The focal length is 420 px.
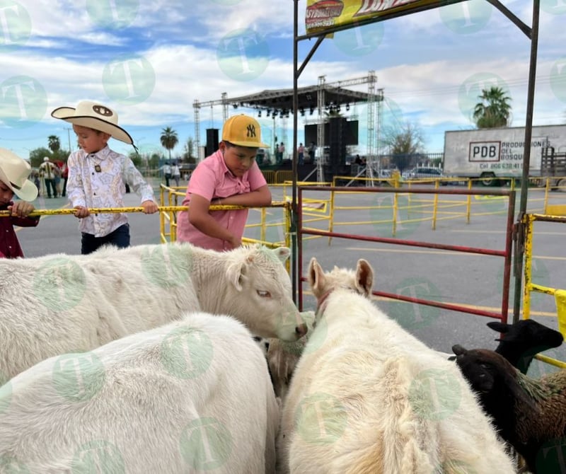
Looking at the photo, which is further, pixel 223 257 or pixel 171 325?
pixel 223 257

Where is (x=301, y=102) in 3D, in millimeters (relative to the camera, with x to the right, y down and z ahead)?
(1280, -9203, 28859)

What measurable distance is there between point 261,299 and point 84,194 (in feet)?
6.01

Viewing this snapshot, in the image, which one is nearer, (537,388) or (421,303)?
(537,388)

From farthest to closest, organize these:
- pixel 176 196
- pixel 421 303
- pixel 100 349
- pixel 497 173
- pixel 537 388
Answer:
pixel 497 173
pixel 176 196
pixel 421 303
pixel 537 388
pixel 100 349

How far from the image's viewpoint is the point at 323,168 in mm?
30469

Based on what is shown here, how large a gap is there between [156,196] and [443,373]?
71.3 ft

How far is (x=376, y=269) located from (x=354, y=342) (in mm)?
6191

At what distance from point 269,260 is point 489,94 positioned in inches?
472

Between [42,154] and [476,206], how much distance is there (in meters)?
23.7

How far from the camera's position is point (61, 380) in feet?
4.52

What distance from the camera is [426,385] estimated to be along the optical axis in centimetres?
143

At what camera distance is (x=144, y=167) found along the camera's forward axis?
3127cm

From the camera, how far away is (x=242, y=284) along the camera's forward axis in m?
3.01

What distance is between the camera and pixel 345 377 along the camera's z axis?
162 centimetres

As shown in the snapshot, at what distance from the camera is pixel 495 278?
7391mm

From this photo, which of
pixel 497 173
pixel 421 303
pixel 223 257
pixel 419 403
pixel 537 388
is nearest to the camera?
pixel 419 403

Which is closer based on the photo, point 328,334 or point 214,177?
point 328,334

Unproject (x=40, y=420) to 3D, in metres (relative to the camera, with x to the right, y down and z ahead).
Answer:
(-0.71, 0.54, 1.24)

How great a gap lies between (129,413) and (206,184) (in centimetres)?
237

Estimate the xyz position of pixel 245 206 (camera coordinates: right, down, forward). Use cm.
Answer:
(-34, -27, 383)

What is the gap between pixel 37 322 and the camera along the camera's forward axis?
201 cm

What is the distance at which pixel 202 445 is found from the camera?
1475 millimetres
